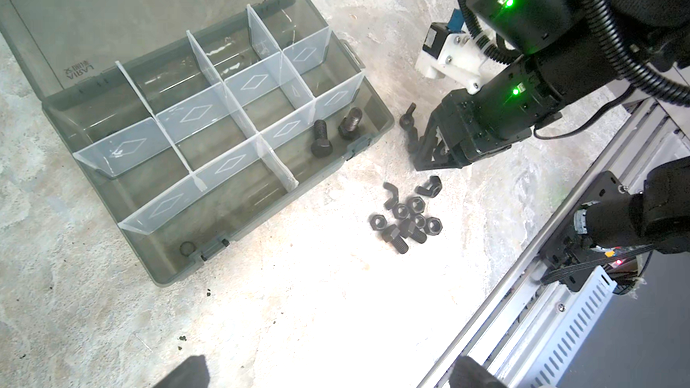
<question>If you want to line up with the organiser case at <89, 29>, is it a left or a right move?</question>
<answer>left</answer>
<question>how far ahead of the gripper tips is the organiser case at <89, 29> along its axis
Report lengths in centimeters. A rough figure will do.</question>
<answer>30</answer>
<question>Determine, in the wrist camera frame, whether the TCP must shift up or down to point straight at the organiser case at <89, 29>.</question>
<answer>up</answer>
